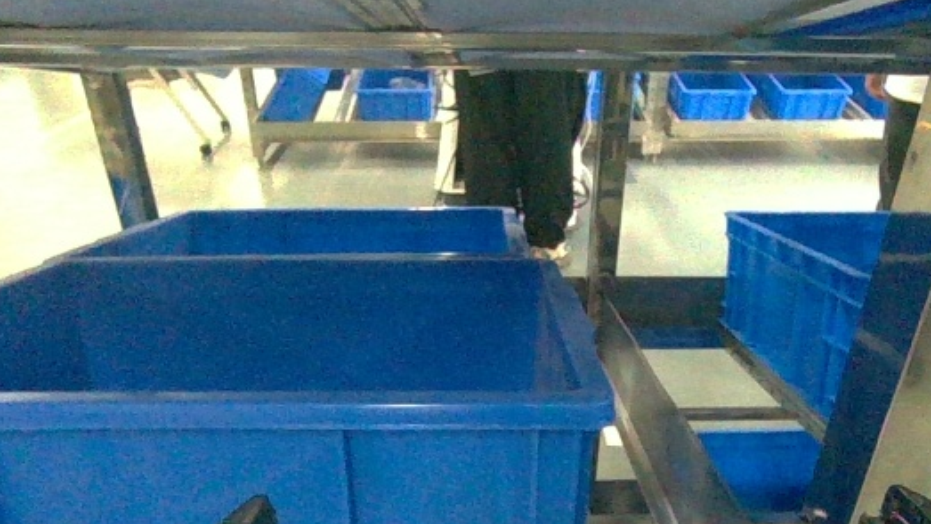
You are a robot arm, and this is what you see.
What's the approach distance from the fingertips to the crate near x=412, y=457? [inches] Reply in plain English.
Along the gripper's pointing direction, the crate near x=412, y=457 lies ahead of the fingertips by 8.5in.

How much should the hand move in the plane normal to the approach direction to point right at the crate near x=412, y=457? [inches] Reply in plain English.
To center the crate near x=412, y=457 on the tool axis, the gripper moves 2.4in left and 6.7in down.

